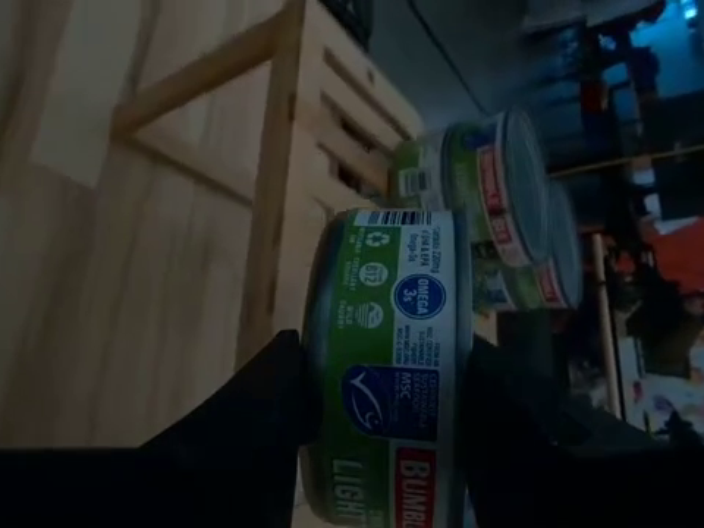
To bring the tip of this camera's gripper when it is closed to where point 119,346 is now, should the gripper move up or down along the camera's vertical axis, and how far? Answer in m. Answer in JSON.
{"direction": "down", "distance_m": 0.034}

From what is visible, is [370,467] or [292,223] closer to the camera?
[370,467]

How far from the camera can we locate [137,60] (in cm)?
33.2

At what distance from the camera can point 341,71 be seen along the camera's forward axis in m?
0.241

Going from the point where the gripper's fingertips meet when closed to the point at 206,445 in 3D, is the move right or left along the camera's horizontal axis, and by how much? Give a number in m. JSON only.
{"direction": "left", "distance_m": 0.022}

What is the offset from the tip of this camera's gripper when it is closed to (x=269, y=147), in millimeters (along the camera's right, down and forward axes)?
(-40, -69, 93)

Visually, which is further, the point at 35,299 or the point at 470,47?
the point at 470,47

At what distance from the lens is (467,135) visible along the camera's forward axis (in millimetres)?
241

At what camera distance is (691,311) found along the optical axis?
2.752 meters

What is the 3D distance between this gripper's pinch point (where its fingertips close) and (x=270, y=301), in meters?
0.075

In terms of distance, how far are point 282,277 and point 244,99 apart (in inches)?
11.55

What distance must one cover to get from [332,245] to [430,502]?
5.3cm

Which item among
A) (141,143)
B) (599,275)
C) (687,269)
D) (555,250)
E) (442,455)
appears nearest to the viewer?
(442,455)

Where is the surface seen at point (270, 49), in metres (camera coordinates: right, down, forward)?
(-0.042, -0.109, 0.239)

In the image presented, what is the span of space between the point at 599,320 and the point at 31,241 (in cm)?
257.1

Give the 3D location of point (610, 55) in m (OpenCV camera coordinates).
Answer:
(1.686, -1.366, 3.192)

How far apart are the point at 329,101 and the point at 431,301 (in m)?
0.163

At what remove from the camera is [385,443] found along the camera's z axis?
0.289ft

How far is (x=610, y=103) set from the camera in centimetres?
307.4

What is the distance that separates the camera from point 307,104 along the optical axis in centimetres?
21.0

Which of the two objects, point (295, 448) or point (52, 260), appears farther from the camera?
point (52, 260)

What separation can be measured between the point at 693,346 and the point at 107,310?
3.252 metres

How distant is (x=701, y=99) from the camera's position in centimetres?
272.0

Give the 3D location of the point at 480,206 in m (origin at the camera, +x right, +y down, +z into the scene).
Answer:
(0.061, -0.028, 0.232)

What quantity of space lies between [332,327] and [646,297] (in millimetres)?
3076

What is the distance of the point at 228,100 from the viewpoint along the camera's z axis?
403 millimetres

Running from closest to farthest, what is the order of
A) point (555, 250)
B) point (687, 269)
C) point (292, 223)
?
1. point (292, 223)
2. point (555, 250)
3. point (687, 269)
